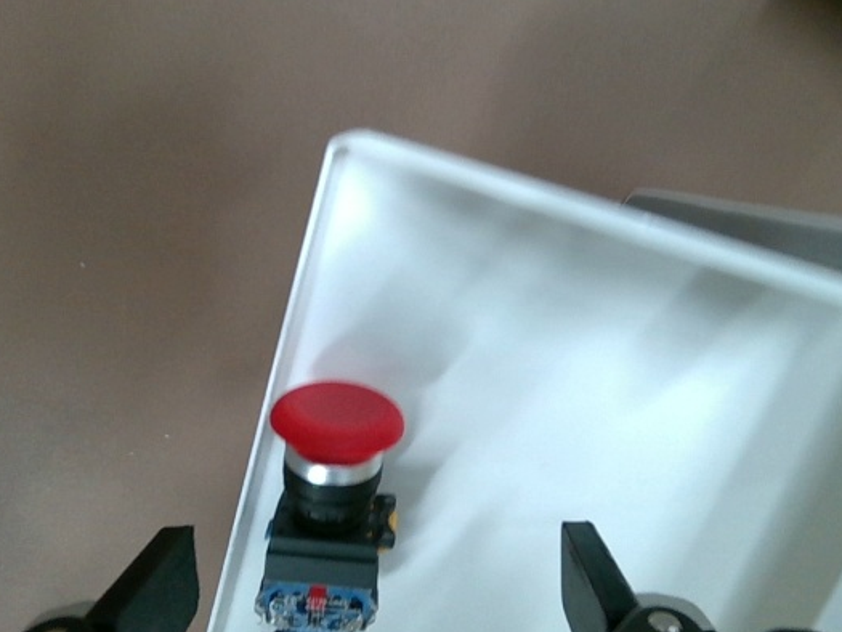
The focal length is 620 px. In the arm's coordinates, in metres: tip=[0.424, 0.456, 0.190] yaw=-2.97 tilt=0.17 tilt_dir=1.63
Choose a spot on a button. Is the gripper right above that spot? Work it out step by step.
Button: at (332, 475)
Spot straight below the gripper: (385, 469)
Offset right in the image ≈ -0.015 m
Offset up in the image ≈ 0.002 m
Image right, in the arm's axes = (cos(yaw), sin(yaw)) = (cos(-2.97), sin(-2.97)) = (-0.985, -0.171)
Image up, in the arm's axes = (-sin(yaw), cos(yaw)) = (0.171, -0.985)
Move = offset right * image right + offset up * image up = -0.015 * (-0.985, -0.171) + 0.002 * (0.171, -0.985) = (0.015, 0.001) m
New position = tip + move = (0.424, 0.456) + (0.015, 0.001) = (0.439, 0.457) m
Length of the move = sqrt(0.015^2 + 0.001^2) = 0.015 m
Lined up (within 0.02 m)? 0.015 < 0.02, so yes
